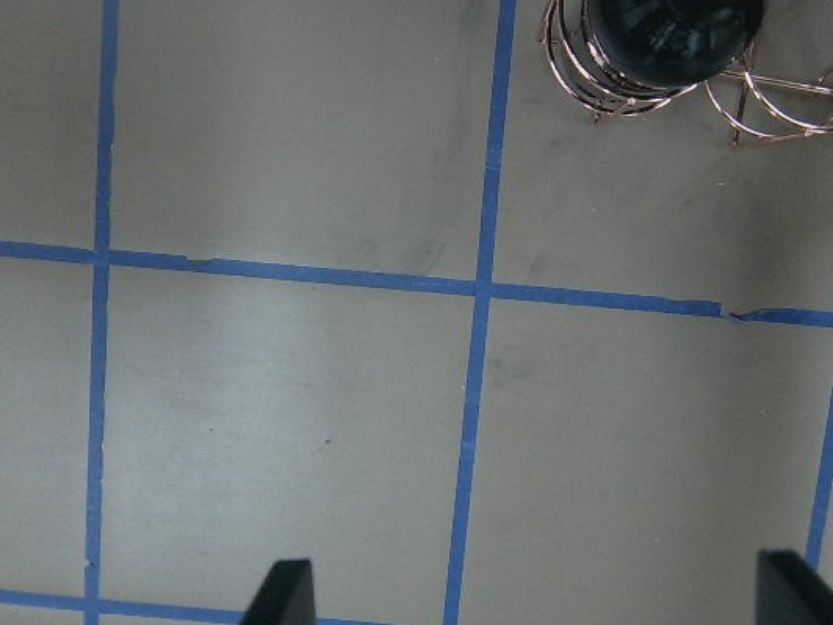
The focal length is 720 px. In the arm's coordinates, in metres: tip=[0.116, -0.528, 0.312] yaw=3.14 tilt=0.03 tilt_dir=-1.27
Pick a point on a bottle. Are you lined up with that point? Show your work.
Bottle: pixel (672, 0)
Spot straight below the gripper: (500, 360)
Gap right in the image ≈ 0.062 m
Gap up in the image ≈ 0.161 m
Image right, in the arm's axes = (cos(yaw), sin(yaw)) = (cos(3.14), sin(3.14)) = (-1.000, 0.002)
Image up, in the arm's axes = (-sin(yaw), cos(yaw)) = (-0.002, -1.000)
Move = gap right × image right + gap up × image up = 0.062 × (-1.000, 0.002) + 0.161 × (-0.002, -1.000) = (-0.062, -0.161) m
New position = tip + move = (0.116, -0.528) + (-0.062, -0.161) = (0.054, -0.689) m
Distance to move = √((-0.062)² + (-0.161)²) = 0.173 m
Lined up (within 0.02 m)? 0.173 ≥ 0.02, so no
